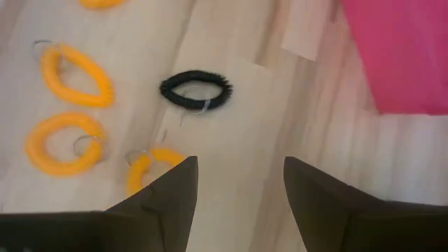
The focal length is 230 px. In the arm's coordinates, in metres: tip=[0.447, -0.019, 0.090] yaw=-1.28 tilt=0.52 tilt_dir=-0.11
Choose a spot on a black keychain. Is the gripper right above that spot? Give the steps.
Black keychain: pixel (196, 91)
Spot straight below the gripper: (209, 160)
Offset right in the image: about -0.014 m
Offset up in the image: about 0.062 m
Image right, in the arm's axes = (cos(yaw), sin(yaw)) = (cos(-1.28), sin(-1.28)) = (0.287, -0.958)
Image up, in the arm's axes = (-sin(yaw), cos(yaw)) = (0.958, 0.287)
Move = offset right * image right + offset up * image up = -0.014 * (0.287, -0.958) + 0.062 * (0.958, 0.287) = (0.055, 0.031) m
New position = tip + move = (0.447, -0.019) + (0.055, 0.031) = (0.502, 0.012) m
Length of the move = sqrt(0.055^2 + 0.031^2) = 0.063 m
Lined up (within 0.02 m)? 0.063 >= 0.02, so no
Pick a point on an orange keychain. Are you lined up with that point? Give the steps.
Orange keychain: pixel (149, 168)
Spot straight below the gripper: (209, 160)
Offset right in the image: about -0.052 m
Offset up in the image: about -0.006 m
Image right, in the arm's axes = (cos(yaw), sin(yaw)) = (cos(-1.28), sin(-1.28)) = (0.287, -0.958)
Image up, in the arm's axes = (-sin(yaw), cos(yaw)) = (0.958, 0.287)
Move = offset right * image right + offset up * image up = -0.052 * (0.287, -0.958) + (-0.006) * (0.958, 0.287) = (-0.021, 0.048) m
New position = tip + move = (0.447, -0.019) + (-0.021, 0.048) = (0.426, 0.029) m
Length of the move = sqrt((-0.021)^2 + 0.048^2) = 0.052 m
Lined up (within 0.02 m)? 0.052 >= 0.02, so no
